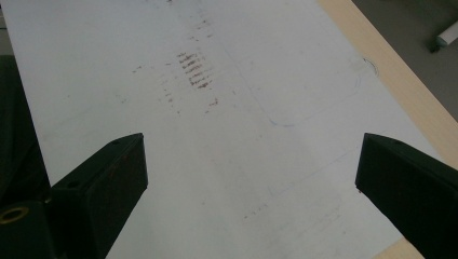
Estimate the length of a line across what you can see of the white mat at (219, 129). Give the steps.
Actual size ~ 55.9 cm
Edge pixels: (36, 129), (417, 129)
Size in pixels = 417 - 36 = 381 px
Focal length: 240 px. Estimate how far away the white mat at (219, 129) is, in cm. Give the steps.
Distance from the camera = focal length * actual size / size in pixels = 240 * 55.9 / 381 = 35.2 cm
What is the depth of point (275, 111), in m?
0.353
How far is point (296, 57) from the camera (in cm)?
38.8
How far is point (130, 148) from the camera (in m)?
0.081
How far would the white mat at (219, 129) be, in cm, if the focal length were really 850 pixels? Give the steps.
Distance from the camera = focal length * actual size / size in pixels = 850 * 55.9 / 381 = 124.7 cm
